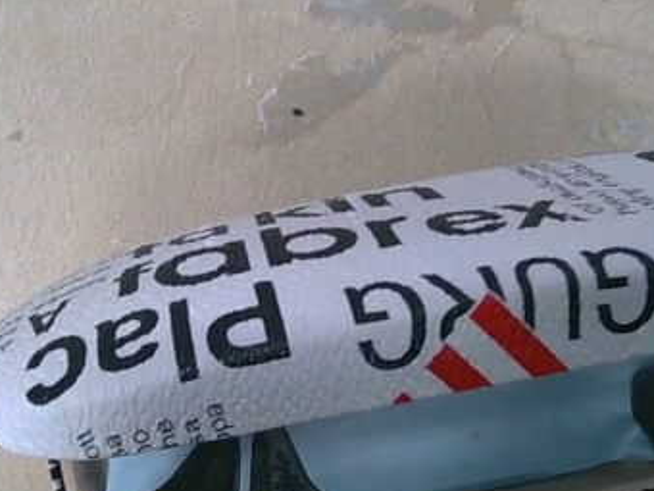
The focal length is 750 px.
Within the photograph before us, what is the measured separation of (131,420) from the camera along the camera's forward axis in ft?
0.255

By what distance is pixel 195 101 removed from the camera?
6.40 inches

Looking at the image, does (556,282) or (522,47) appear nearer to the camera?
(556,282)

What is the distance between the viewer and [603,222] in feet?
0.325

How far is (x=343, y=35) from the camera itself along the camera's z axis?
169 mm

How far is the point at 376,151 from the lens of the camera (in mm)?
170

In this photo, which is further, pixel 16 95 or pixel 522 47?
pixel 522 47

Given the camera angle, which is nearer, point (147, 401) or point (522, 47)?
point (147, 401)

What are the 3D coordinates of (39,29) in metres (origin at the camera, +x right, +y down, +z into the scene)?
(-0.060, -0.045, 0.157)

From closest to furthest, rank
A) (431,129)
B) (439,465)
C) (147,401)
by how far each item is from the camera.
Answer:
(147,401) < (439,465) < (431,129)

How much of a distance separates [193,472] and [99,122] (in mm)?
83

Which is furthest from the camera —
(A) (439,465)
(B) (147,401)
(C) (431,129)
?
(C) (431,129)

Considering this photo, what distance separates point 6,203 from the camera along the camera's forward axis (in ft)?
0.508

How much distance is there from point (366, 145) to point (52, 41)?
0.230ft

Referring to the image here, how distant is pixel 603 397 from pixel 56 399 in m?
0.117

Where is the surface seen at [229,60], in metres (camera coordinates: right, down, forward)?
(-0.021, -0.039, 0.164)

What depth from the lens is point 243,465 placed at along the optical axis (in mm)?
129

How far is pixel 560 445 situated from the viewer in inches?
6.12

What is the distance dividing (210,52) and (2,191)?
53 millimetres

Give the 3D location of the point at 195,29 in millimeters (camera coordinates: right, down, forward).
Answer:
(-28, -46, 163)

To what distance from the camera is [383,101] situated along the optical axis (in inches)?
6.71
